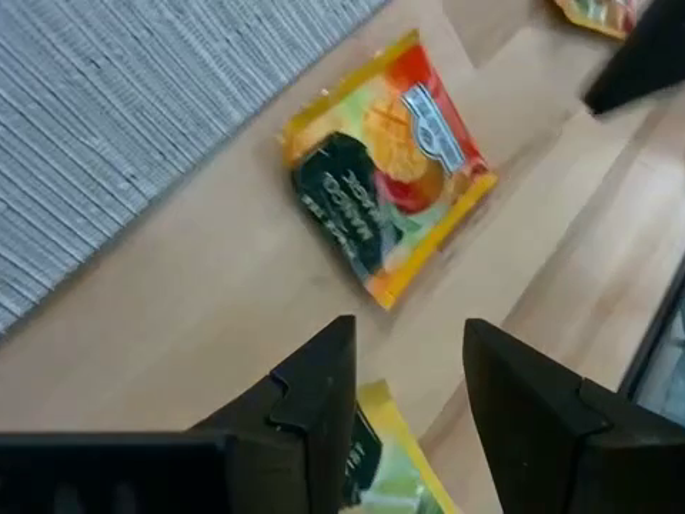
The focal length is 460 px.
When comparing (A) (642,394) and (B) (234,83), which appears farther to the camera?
(A) (642,394)

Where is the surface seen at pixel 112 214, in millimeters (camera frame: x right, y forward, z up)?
(-56, 117, 10)

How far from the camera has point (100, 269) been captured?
116 millimetres

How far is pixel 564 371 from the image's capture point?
0.244 ft

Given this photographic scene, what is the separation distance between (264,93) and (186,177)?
0.035 metres

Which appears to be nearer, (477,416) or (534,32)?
(477,416)

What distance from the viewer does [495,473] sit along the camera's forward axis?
0.085m

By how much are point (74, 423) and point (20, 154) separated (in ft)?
0.206

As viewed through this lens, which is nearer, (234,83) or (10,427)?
(10,427)

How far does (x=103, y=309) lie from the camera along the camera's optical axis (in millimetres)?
116

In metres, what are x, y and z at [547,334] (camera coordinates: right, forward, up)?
(0.094, 0.206, -0.036)

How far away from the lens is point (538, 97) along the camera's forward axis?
20.4 centimetres

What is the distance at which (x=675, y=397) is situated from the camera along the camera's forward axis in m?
1.961

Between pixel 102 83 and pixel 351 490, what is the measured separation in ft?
0.446

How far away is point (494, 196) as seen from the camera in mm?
188

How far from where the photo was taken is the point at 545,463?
66 mm

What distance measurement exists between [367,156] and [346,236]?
2.7 cm
